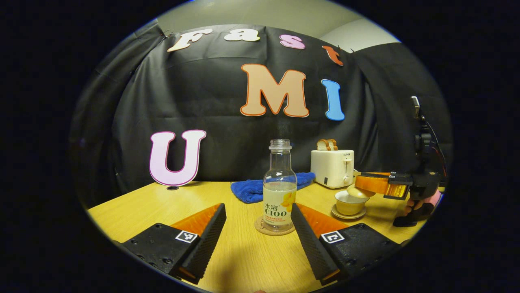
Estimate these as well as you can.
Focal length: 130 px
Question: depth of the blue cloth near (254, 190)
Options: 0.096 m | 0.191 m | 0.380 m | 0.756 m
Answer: 0.380 m

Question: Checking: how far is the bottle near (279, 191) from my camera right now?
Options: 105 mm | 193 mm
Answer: 193 mm

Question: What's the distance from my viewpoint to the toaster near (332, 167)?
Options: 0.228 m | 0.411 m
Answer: 0.411 m

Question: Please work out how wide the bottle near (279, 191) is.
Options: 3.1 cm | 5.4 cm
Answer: 5.4 cm

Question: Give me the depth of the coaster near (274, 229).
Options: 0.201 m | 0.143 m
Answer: 0.201 m

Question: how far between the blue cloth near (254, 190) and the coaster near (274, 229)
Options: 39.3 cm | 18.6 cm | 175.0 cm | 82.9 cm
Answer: 18.6 cm

